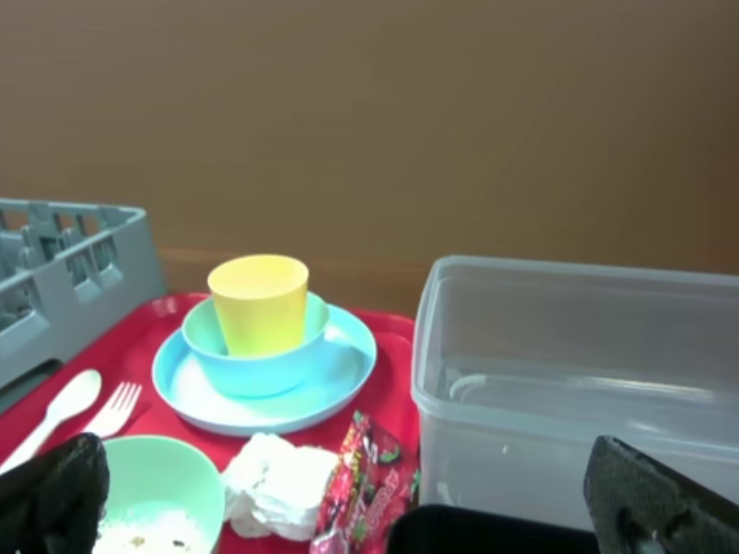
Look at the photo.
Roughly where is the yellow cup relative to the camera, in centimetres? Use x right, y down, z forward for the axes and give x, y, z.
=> (-6.0, 1.8, 35.5)
